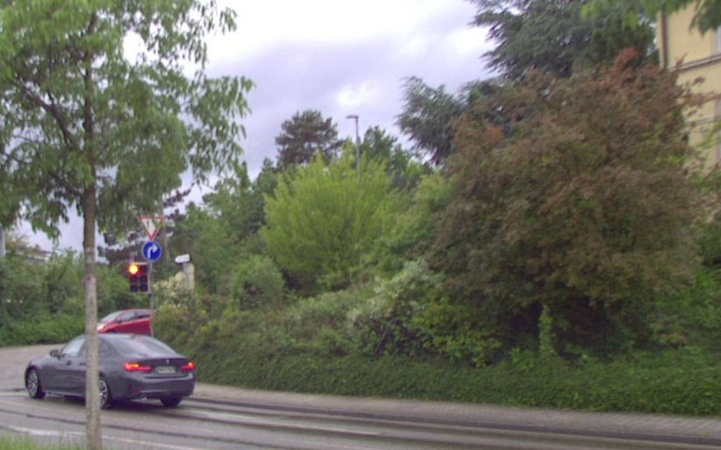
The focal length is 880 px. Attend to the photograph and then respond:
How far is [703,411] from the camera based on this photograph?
1475cm

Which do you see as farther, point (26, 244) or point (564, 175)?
point (26, 244)

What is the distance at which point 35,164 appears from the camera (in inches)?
288

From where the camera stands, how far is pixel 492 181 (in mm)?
17267

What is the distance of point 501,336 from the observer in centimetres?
1768

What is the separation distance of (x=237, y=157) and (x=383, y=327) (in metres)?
10.5

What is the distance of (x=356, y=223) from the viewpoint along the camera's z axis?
2610cm

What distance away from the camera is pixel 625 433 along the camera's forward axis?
43.6ft

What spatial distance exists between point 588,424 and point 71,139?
929cm

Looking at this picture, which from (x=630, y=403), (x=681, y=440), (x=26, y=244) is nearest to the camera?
(x=681, y=440)

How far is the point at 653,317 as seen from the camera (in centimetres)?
1714

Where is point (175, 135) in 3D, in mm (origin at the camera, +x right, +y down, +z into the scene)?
(-1547, -743, 7328)

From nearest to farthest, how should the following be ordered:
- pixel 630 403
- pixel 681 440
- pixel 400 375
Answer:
pixel 681 440, pixel 630 403, pixel 400 375

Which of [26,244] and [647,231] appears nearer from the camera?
[647,231]

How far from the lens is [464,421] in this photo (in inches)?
574

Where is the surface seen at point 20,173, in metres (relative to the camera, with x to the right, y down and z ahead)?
(-3.18, -0.52, 7.92)

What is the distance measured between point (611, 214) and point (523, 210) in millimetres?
1481

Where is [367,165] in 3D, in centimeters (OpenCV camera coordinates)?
(10, -169, 2680)

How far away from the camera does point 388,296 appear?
707 inches

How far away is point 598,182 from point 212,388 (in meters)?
9.34

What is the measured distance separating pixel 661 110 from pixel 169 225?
401 inches

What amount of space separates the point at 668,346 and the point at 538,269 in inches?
106

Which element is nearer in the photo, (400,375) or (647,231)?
(647,231)
